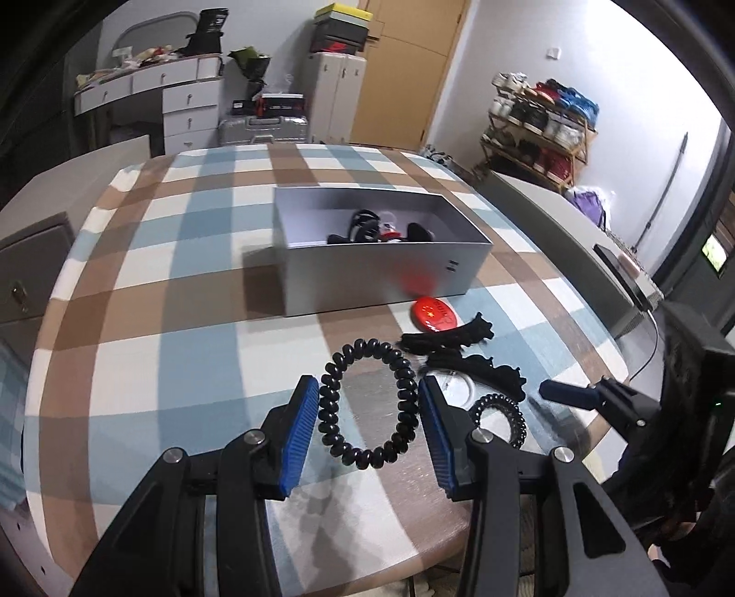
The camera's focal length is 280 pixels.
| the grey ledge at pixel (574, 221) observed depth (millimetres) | 485 |
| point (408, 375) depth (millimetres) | 125 |
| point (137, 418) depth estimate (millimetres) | 127 |
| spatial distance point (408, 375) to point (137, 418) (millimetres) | 171 |
